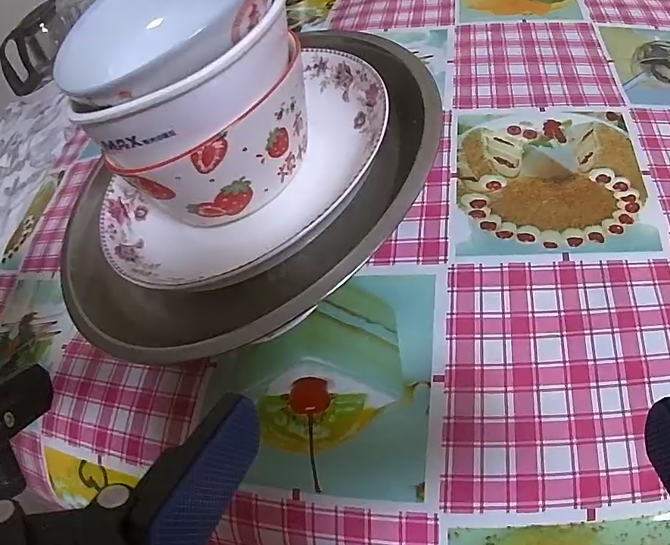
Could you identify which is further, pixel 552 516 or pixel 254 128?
pixel 254 128

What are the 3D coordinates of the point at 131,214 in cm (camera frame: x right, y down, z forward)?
(-12.8, -3.4, 26.9)

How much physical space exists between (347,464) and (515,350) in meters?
0.092

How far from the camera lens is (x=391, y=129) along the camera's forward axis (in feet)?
0.706

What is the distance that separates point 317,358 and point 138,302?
3.93 inches

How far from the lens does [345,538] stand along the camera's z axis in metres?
0.177

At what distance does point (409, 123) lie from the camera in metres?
0.212

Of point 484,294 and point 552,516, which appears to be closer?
point 552,516

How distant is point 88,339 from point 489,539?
200 mm

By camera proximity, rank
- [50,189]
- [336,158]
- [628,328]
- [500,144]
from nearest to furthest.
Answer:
[628,328] < [336,158] < [500,144] < [50,189]

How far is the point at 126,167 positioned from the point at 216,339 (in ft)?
0.298

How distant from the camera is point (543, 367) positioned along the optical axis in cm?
19.1

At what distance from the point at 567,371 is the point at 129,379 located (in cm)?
23.2

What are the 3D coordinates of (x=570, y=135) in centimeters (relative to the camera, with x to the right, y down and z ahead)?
(14.5, -8.8, 25.7)

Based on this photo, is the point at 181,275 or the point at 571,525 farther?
the point at 181,275

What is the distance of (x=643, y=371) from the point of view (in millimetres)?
173

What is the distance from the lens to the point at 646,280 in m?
0.195

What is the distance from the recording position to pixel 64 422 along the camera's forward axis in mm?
244

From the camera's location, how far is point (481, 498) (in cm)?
16.7

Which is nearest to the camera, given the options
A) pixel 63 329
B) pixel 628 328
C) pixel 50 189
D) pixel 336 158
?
pixel 628 328

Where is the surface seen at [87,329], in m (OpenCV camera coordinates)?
(-0.125, 0.028, 0.207)

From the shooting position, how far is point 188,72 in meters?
0.160

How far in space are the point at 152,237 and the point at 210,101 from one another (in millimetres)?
115
